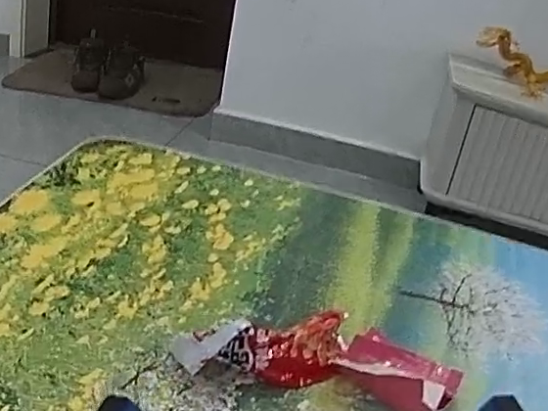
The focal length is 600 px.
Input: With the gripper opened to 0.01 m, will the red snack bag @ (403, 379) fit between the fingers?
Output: no
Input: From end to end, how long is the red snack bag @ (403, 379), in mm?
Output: 66 mm
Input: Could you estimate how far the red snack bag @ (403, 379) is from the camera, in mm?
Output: 328 mm
